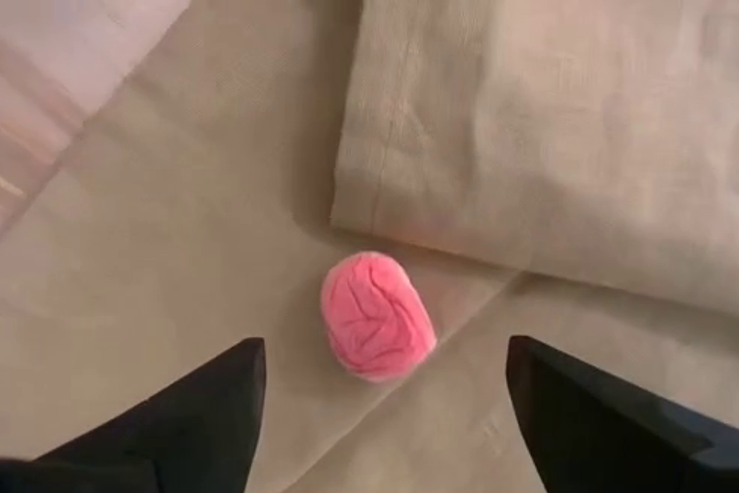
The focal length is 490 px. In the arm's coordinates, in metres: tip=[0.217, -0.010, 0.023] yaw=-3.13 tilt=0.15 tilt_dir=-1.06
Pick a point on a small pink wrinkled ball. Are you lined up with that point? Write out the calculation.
Small pink wrinkled ball: at (375, 315)
Spot straight below the gripper: (392, 323)
Error right in the image ≈ -0.004 m
Error up in the image ≈ 0.003 m
Image right, in the arm's axes = (cos(yaw), sin(yaw)) = (cos(-3.13), sin(-3.13)) = (-1.000, -0.012)
Image up, in the arm's axes = (-sin(yaw), cos(yaw)) = (0.012, -1.000)
Move = error right × image right + error up × image up = -0.004 × (-1.000, -0.012) + 0.003 × (0.012, -1.000) = (0.004, -0.003) m
Target = tip + move = (0.217, -0.010) + (0.004, -0.003) = (0.221, -0.013) m
Length of the move = √(0.004² + (-0.003)²) = 0.005 m
Lined up (within 0.02 m)? 0.005 < 0.02, so yes
